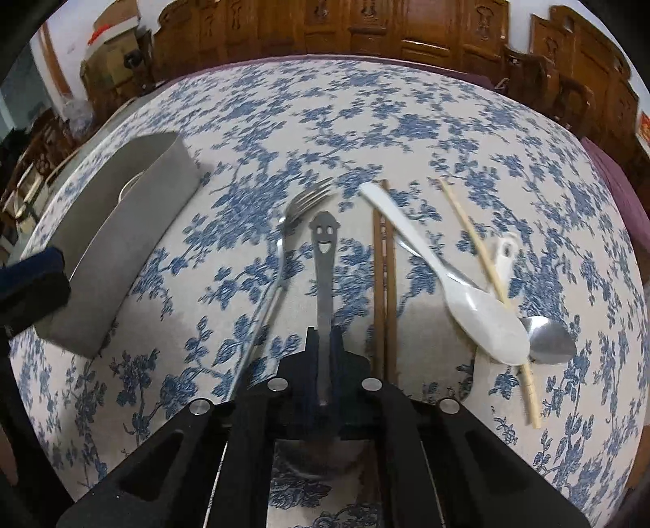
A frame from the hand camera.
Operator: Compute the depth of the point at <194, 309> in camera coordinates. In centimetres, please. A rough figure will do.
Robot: 14cm
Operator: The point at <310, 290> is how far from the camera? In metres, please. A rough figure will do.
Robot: 0.14m
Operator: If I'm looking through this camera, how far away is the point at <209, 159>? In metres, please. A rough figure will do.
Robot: 0.22m
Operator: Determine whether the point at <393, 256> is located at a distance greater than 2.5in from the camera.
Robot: yes
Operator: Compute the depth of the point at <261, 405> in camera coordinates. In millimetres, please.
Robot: 67mm
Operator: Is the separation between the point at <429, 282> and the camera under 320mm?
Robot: yes
